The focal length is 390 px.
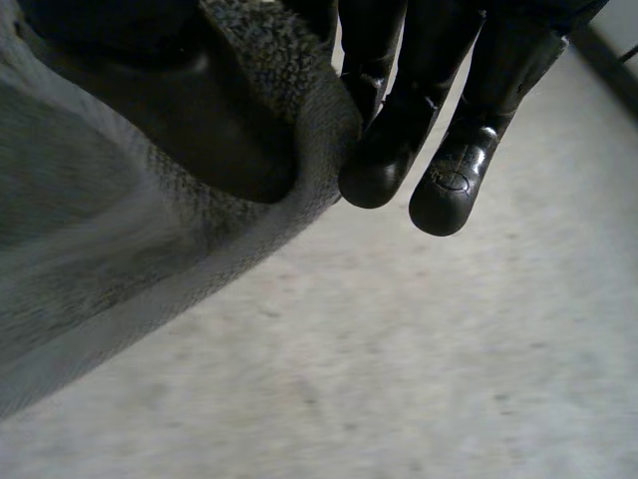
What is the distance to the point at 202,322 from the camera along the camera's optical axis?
0.526m

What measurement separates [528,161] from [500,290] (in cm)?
38.6

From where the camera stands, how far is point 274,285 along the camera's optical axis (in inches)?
22.82

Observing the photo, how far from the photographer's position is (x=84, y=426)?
43.8cm

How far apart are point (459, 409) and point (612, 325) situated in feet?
1.467

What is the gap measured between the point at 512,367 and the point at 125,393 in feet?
1.960

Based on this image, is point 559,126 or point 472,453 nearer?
point 472,453

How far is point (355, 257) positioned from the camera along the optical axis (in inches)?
25.43

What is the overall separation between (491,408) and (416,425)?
0.144 metres

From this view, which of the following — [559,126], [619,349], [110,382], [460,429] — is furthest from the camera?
[559,126]

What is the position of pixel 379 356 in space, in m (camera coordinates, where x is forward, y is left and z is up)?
(0.588, -0.096, -0.180)

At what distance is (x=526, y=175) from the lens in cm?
90.9

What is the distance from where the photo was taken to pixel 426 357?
2.017 feet

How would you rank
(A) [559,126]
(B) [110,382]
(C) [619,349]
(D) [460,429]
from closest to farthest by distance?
(B) [110,382] < (D) [460,429] < (C) [619,349] < (A) [559,126]

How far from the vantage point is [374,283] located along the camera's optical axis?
2.092ft

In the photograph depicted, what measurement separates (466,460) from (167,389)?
43.2 cm

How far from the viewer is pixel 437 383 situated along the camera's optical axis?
23.70 inches

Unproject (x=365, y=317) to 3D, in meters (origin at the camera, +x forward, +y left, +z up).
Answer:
(0.607, -0.077, -0.126)

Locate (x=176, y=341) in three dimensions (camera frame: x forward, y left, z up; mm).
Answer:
(505, 179, -136)

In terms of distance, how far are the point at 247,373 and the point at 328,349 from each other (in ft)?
0.394

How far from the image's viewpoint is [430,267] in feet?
2.265

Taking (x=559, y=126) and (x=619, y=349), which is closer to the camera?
(x=619, y=349)

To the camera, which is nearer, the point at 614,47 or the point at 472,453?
the point at 472,453
